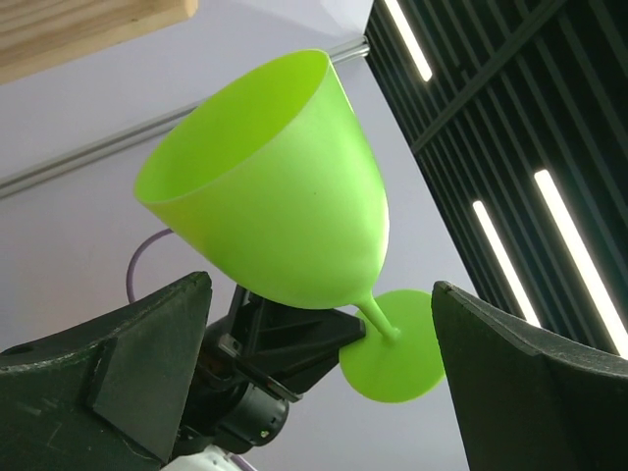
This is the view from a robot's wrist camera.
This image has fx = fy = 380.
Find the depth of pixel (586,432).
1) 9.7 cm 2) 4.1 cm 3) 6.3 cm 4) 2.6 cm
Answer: 3) 6.3 cm
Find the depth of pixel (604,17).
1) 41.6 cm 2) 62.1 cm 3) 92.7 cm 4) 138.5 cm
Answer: 4) 138.5 cm
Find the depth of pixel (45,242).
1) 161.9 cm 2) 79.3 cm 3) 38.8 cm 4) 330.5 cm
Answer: 2) 79.3 cm
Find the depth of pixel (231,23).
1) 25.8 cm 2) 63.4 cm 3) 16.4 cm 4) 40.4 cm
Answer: 2) 63.4 cm
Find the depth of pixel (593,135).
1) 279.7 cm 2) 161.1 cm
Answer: 2) 161.1 cm
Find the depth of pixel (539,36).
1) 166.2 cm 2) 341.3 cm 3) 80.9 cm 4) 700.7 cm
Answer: 1) 166.2 cm
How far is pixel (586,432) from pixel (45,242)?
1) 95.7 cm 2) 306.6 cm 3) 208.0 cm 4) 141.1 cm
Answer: 1) 95.7 cm
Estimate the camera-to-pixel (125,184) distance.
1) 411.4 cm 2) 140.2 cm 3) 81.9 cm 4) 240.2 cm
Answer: 3) 81.9 cm
